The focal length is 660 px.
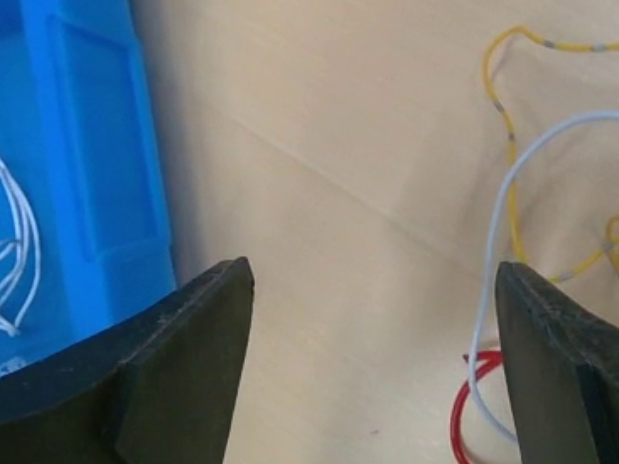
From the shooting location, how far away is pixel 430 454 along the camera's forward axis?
8.49 inches

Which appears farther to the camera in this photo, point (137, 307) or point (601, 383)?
point (137, 307)

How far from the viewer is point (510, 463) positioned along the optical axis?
0.668 feet

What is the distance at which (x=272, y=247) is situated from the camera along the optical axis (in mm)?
237

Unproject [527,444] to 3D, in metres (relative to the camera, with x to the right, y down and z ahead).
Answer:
(0.040, 0.040, 0.120)

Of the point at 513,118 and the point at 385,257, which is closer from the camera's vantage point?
the point at 513,118

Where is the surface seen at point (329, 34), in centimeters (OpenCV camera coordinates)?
(0.7, -6.7, 22.1)

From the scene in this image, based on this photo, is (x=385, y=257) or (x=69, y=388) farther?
(x=385, y=257)

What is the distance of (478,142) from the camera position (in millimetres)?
201

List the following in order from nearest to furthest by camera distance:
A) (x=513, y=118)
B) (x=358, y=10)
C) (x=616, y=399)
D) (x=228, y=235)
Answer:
1. (x=616, y=399)
2. (x=513, y=118)
3. (x=358, y=10)
4. (x=228, y=235)

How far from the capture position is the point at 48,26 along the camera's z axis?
20.4cm

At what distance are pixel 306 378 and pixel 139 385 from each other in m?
0.146

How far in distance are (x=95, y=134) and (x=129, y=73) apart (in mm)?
28

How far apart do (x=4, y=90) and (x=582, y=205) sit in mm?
233

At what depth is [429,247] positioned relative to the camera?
21.1 cm

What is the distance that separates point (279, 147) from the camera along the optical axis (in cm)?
23.3

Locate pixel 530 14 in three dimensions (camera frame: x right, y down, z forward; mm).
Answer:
(67, -66, 190)

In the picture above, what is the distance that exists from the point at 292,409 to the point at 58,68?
135mm

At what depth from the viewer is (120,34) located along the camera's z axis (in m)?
0.223

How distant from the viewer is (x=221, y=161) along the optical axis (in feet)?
0.802

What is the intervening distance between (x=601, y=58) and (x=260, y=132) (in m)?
0.117

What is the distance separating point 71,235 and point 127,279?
20 millimetres

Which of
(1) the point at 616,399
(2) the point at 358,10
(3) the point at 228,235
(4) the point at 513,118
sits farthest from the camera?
(3) the point at 228,235
